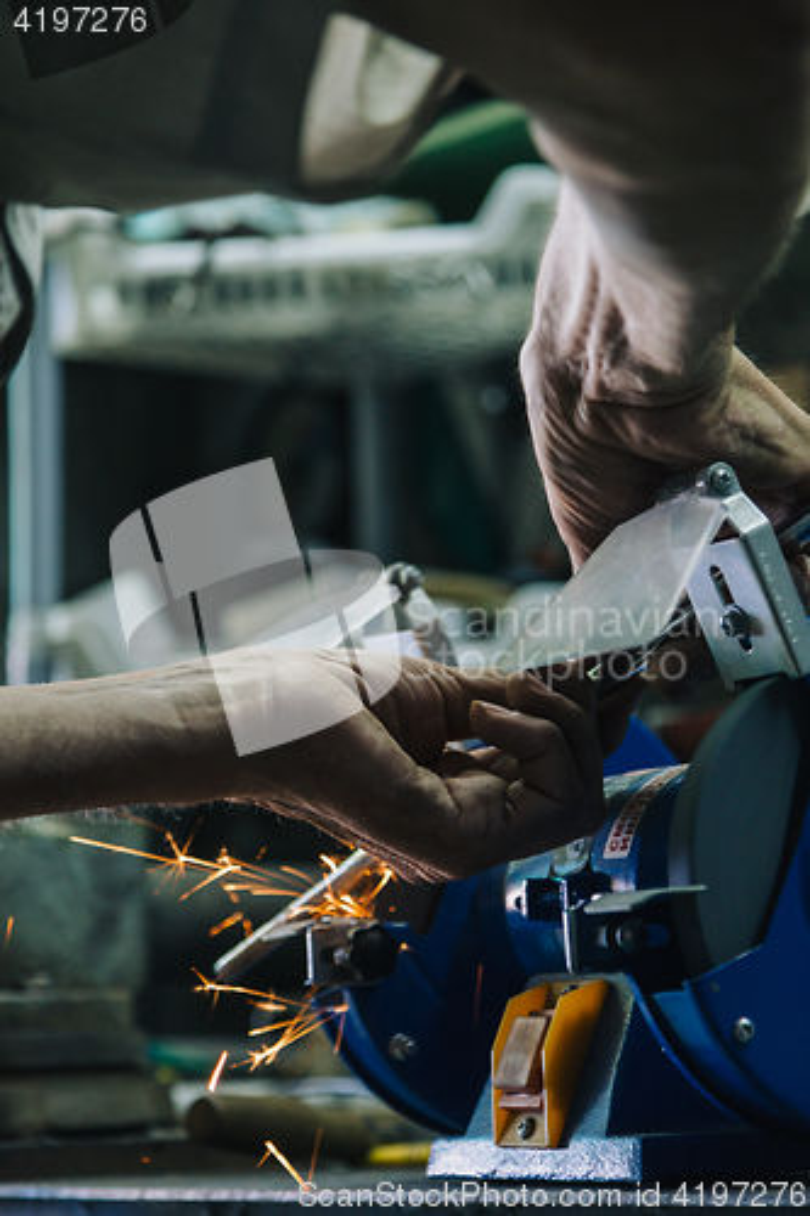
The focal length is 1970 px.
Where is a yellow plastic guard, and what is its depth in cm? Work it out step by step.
Position in the image: (555, 1061)
Endpoints: (519, 1146), (575, 986)
Size in pixels = √((575 − 519)² + (1146 − 986)²) = 170 px
Actual size ≈ 8.0 cm
Distance = focal length × actual size ÷ size in pixels = 1970 × 8.0 ÷ 170 = 92.7 cm
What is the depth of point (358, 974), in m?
0.99
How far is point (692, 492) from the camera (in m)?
0.92
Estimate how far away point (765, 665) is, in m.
0.90
